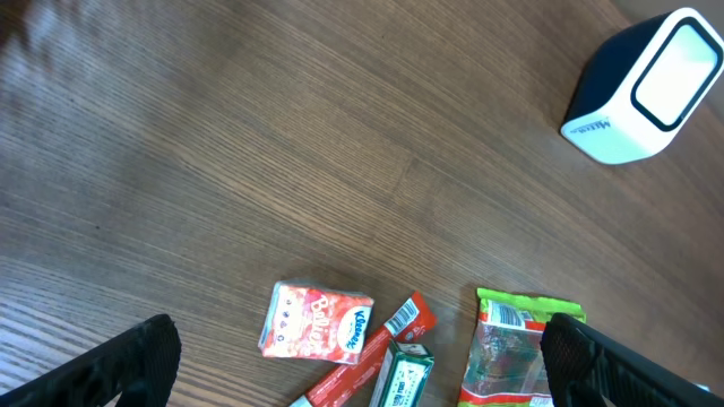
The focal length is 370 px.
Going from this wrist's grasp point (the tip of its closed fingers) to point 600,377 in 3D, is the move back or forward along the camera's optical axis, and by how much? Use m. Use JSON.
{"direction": "back", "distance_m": 0.022}

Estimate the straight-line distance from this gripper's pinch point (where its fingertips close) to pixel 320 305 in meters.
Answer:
0.172

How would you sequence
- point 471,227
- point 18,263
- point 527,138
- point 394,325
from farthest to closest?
1. point 527,138
2. point 471,227
3. point 394,325
4. point 18,263

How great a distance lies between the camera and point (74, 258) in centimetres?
23.6

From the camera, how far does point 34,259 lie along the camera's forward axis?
0.229 metres

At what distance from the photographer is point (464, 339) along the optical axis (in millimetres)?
344

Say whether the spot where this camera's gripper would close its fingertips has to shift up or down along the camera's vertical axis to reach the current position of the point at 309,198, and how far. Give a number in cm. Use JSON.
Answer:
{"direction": "up", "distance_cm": 3.9}

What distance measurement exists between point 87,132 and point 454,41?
0.987 ft

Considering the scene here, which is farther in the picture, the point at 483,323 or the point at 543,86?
the point at 543,86

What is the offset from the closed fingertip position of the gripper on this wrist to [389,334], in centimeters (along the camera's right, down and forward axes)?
(2.4, 7.7, 21.8)

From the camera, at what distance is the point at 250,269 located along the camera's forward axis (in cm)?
27.5

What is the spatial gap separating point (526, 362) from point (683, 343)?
0.284 m

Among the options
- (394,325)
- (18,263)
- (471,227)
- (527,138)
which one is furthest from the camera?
(527,138)

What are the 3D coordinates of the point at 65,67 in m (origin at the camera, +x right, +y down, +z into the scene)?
(-0.191, -0.088, 0.233)

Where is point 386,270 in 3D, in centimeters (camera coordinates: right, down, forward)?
(2.0, 5.7, 31.5)

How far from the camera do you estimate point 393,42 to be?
315mm

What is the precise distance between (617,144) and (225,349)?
39.9 centimetres

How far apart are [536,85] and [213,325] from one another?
370mm

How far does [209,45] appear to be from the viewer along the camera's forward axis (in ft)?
0.866

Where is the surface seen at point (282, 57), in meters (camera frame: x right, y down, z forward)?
(-0.062, -0.114, 0.282)

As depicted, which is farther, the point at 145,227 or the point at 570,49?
the point at 570,49

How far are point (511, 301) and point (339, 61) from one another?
27.4 cm

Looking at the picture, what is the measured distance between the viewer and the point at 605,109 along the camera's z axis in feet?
1.085

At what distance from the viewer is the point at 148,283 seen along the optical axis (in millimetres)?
251

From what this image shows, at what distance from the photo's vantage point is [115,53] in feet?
0.798

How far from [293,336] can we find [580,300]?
0.320 meters

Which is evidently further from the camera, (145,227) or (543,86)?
(543,86)
